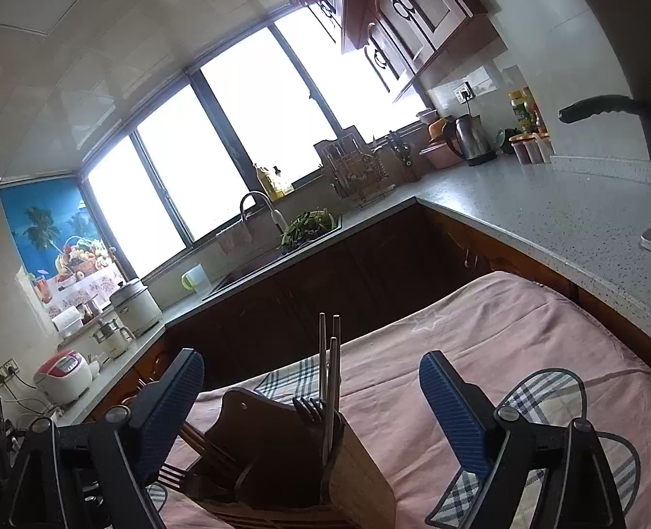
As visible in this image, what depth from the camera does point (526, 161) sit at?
2.558 feet

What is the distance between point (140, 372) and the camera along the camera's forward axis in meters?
1.146

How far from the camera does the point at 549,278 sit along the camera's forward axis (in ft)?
1.272

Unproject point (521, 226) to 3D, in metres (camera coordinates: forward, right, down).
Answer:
(0.473, 0.371, -0.073)

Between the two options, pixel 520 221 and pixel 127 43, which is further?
pixel 127 43

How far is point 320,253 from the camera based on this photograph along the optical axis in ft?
4.236

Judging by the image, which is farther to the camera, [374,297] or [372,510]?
[374,297]

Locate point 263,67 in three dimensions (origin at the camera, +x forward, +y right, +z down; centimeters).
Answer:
(173.1, -41.1, -138.0)

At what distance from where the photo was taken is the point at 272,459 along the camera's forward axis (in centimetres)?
19.6

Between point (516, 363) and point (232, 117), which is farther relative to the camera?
point (232, 117)

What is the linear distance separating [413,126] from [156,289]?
7.190ft

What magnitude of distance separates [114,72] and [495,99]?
206.1 cm

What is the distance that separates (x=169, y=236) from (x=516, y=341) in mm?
2321

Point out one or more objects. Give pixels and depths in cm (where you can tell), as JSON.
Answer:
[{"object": "holder", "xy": [357, 481], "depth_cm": 17.2}, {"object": "metal chopsticks", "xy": [330, 374]}]

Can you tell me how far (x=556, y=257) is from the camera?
13.27 inches

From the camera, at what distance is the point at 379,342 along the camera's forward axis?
1.632 ft

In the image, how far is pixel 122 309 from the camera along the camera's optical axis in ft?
4.758

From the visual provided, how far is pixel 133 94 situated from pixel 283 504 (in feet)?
7.872
